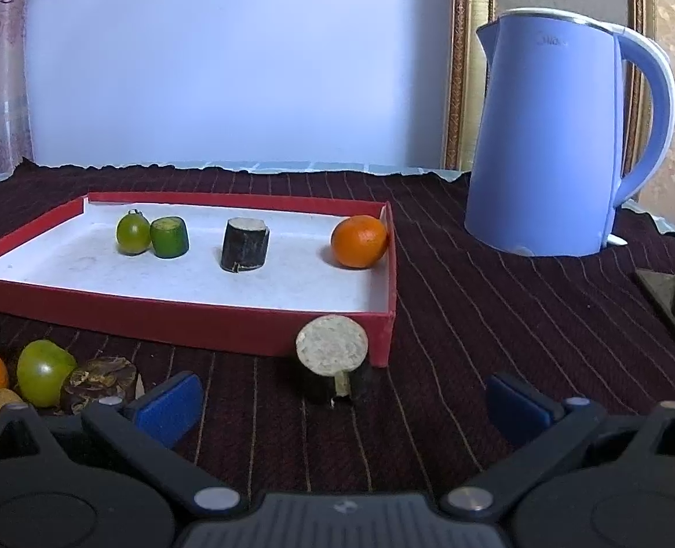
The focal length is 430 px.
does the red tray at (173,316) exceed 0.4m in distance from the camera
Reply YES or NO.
NO.
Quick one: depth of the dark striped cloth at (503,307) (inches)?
11.0in, roughly.
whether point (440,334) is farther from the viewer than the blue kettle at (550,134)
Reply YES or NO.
NO.
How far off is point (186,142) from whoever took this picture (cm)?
Looks like 97.3cm.
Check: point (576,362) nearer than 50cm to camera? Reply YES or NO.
YES.
